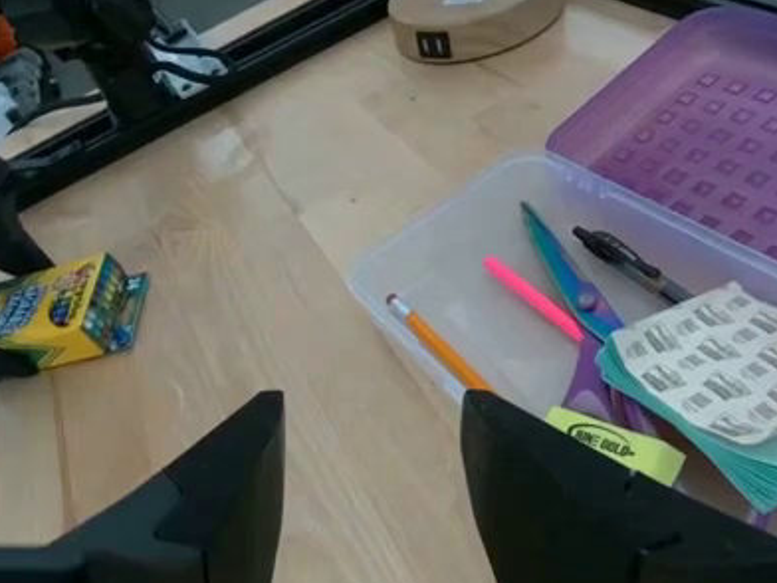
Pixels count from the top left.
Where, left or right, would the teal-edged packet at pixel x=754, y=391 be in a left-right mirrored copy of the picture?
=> Left
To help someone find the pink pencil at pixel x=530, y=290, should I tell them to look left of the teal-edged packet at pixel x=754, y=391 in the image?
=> Yes
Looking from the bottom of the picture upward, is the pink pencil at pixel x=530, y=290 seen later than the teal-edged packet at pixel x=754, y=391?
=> Yes
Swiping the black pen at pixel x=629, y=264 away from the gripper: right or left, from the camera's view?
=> Right
